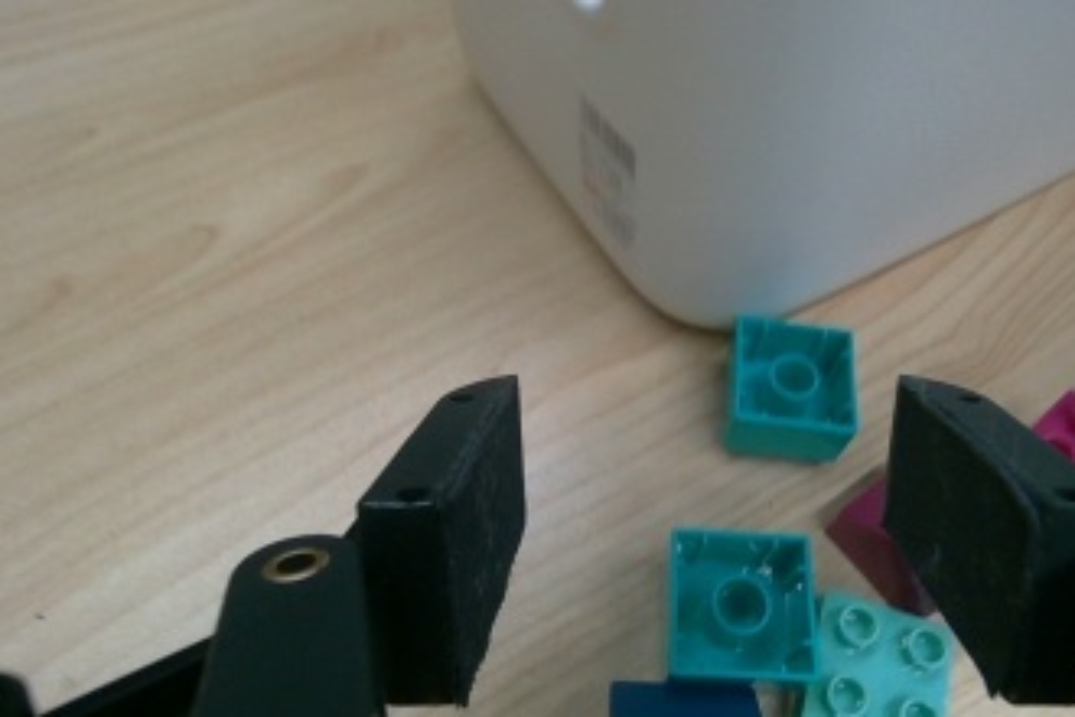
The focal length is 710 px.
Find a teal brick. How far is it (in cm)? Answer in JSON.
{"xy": [737, 601], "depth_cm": 15.8}
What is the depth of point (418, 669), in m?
0.076
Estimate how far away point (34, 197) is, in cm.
22.2
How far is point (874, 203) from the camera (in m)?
0.176
